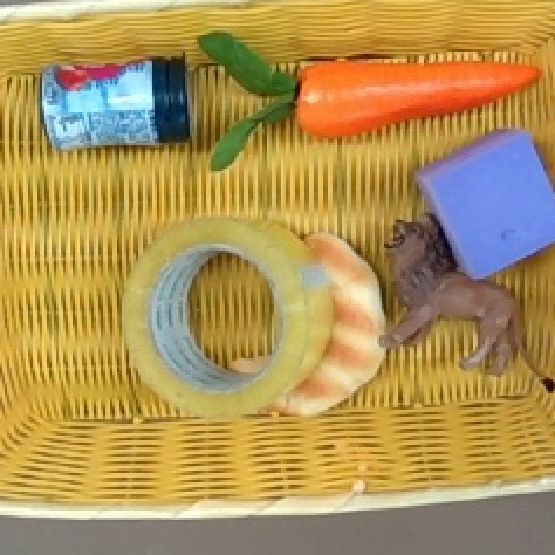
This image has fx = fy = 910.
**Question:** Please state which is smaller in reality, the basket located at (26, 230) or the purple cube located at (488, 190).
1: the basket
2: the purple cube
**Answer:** 2

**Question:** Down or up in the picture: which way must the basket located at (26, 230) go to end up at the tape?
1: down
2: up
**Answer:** 1

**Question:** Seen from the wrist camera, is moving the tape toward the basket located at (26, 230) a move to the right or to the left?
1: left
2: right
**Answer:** 1

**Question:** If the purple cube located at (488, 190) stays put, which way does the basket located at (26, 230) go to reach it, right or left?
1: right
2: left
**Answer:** 1

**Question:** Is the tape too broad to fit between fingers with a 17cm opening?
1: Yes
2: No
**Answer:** 2

